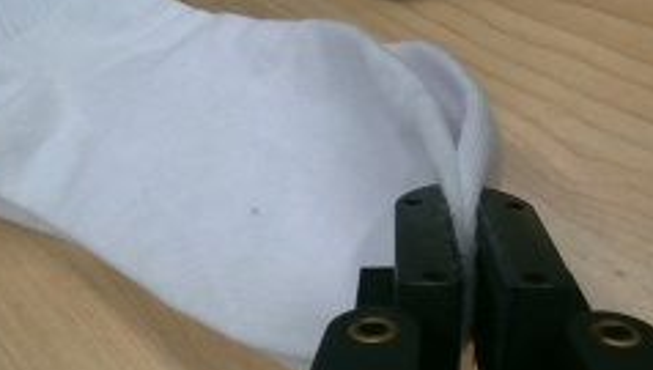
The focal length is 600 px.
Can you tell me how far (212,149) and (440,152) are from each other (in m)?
0.086

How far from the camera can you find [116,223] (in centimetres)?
17.8

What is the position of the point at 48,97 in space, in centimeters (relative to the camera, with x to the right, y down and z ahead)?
(-8.9, -2.8, 20.8)

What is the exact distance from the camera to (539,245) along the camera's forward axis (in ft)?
0.264

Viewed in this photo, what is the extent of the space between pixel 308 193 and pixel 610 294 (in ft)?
0.255

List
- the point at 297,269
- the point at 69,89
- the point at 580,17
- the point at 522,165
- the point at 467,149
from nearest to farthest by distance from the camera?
1. the point at 467,149
2. the point at 297,269
3. the point at 522,165
4. the point at 580,17
5. the point at 69,89

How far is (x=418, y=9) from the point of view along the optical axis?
20.6cm

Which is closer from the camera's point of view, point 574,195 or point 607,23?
point 574,195

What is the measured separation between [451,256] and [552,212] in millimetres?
81

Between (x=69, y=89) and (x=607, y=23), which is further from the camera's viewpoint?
(x=69, y=89)

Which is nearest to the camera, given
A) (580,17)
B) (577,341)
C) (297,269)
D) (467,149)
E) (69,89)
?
(577,341)

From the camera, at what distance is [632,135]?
154 mm

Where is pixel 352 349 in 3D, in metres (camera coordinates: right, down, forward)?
(0.003, 0.019, 0.066)

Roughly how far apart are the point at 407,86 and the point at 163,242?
0.084m

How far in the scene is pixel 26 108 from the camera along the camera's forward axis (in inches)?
8.14

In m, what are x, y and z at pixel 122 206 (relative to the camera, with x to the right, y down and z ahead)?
(-0.057, 0.007, 0.180)

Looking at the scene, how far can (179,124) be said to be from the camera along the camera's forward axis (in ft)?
0.612

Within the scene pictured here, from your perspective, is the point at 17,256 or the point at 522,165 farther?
the point at 17,256

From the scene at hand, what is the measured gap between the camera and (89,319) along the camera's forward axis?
174 mm

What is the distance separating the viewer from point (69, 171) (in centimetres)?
19.1

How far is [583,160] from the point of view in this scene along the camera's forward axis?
155 millimetres

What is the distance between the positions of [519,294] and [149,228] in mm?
125
